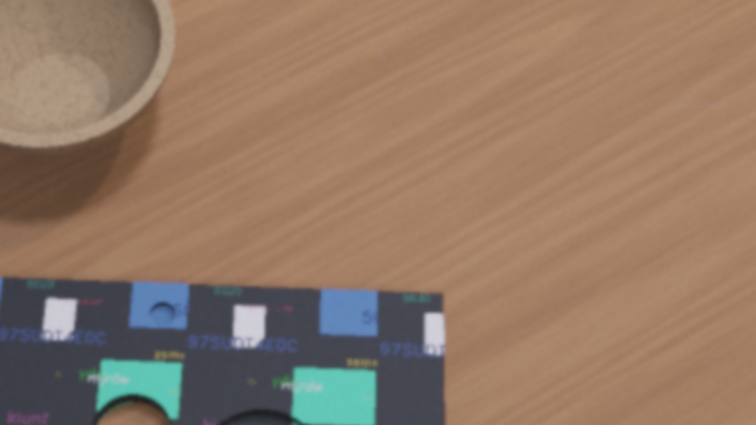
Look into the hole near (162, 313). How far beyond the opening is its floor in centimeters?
0.3

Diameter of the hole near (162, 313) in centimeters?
0.8

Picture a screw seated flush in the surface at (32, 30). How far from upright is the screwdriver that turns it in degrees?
50

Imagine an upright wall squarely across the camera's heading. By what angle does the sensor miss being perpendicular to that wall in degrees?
29

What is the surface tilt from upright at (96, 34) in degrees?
40

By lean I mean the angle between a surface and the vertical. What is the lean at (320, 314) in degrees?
90

